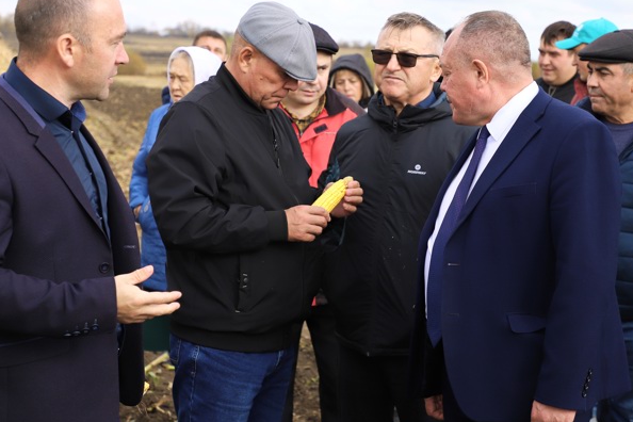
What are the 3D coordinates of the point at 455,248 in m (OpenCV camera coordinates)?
(0.48, 0.13, 3.11)

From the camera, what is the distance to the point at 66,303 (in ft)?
8.61

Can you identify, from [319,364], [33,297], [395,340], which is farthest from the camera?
[319,364]

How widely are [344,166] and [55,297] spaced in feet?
5.95

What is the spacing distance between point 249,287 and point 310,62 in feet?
3.05

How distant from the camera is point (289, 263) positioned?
3733 millimetres

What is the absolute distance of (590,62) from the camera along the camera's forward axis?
430 centimetres

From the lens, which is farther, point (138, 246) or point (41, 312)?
point (138, 246)

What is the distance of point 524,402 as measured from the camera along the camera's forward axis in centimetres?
304

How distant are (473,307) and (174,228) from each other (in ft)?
3.88

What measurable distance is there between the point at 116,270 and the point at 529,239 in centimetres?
139

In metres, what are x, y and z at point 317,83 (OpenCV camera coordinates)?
(0.00, -0.72, 5.09)

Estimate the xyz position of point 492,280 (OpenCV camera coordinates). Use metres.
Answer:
(0.59, 0.23, 3.03)

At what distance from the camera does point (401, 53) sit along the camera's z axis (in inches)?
159

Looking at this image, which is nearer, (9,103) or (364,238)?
(9,103)

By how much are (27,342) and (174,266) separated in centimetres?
104

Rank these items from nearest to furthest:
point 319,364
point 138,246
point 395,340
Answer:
1. point 138,246
2. point 395,340
3. point 319,364

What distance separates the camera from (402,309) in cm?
392

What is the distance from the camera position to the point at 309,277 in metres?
3.85

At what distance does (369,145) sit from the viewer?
407 cm

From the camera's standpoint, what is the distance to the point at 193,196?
3.53 meters

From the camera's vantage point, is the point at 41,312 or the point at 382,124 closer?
the point at 41,312

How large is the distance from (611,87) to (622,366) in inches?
64.9
